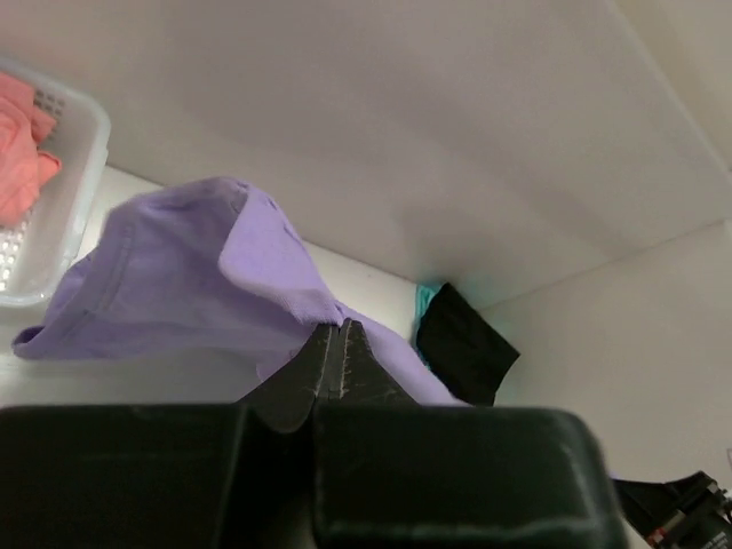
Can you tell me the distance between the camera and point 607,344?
0.863m

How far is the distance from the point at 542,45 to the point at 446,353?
0.569 m

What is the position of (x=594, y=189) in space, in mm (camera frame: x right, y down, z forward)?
(367, -139, 691)

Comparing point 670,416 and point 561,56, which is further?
point 670,416

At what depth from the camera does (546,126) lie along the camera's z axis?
1.895 ft

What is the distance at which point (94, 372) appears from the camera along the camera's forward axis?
513 millimetres

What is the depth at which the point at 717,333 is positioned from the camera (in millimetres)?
736

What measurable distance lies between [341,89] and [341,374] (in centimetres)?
49.7

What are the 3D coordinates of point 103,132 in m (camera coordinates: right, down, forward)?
(-0.309, -0.179, 0.541)

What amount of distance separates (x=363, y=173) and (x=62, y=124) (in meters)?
0.389

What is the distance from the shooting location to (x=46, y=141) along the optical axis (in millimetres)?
557

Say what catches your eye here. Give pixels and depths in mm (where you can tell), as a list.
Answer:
- white basket (46, 229): 527 mm
- cloth (195, 275)

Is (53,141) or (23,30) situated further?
(53,141)

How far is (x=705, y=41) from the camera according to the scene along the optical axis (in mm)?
534

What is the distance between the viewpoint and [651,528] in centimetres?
50.8

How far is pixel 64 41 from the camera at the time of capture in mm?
479

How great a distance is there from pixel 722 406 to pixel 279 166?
0.789 m

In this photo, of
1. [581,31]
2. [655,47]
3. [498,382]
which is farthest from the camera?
[498,382]
